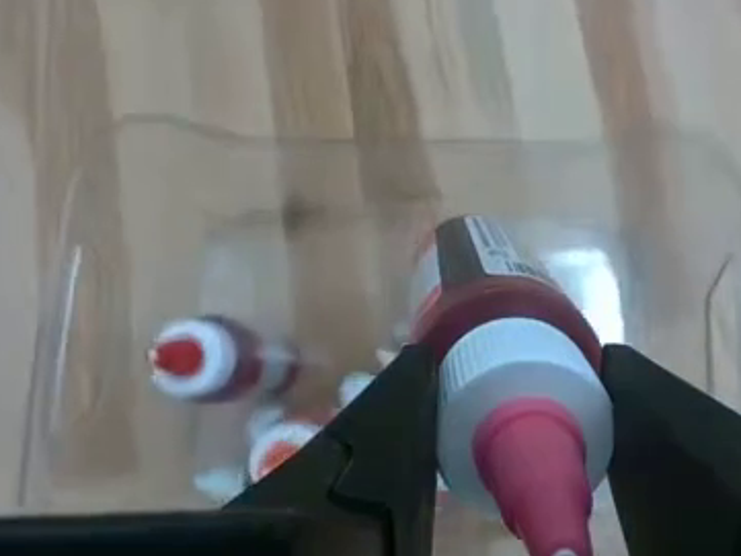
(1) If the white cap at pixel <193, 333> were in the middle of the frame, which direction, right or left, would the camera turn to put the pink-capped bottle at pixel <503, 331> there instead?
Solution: right
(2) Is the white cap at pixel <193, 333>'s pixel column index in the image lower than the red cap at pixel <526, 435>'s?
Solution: yes
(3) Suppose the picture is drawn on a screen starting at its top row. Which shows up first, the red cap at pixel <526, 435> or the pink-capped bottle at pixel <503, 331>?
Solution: the pink-capped bottle
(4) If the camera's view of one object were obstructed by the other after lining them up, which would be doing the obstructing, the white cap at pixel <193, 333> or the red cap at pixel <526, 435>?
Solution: the red cap
